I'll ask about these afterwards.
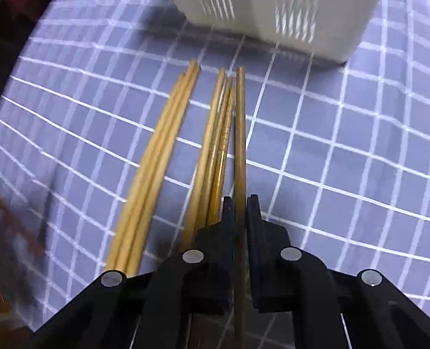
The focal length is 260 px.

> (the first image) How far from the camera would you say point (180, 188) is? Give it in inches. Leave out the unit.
6.6
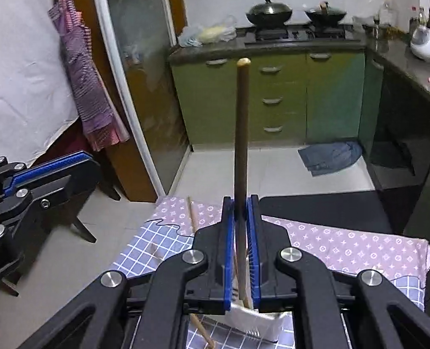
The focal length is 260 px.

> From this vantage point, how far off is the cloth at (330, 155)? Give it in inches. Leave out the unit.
68.2
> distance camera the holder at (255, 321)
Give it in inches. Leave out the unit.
10.8
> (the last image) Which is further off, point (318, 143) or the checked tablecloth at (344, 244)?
point (318, 143)
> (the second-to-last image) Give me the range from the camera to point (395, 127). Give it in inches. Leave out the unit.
5.5
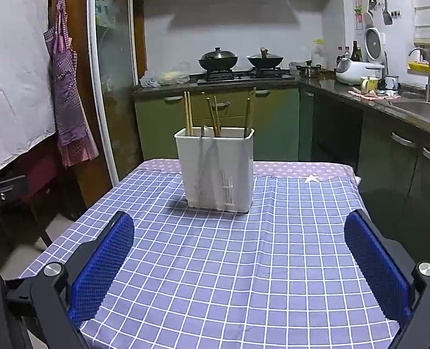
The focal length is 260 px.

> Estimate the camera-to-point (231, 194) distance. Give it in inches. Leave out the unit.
19.8
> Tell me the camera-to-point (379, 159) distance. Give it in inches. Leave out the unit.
37.6
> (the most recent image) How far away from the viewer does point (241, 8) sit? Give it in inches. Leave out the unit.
79.9
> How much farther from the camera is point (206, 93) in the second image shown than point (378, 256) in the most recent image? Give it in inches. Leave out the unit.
63.6
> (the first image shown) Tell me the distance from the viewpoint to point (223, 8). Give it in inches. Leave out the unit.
5.8
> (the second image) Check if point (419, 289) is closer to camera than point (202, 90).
yes
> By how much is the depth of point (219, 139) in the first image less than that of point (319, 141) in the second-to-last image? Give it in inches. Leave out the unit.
65.0
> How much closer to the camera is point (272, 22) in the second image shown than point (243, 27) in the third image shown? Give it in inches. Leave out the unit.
25.6
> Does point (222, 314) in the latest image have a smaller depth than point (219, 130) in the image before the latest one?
yes
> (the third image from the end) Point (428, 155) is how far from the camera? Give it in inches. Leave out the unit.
5.2
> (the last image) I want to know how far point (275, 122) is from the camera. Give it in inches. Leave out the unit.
77.6
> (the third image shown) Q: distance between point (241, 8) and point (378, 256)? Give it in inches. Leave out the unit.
98.3
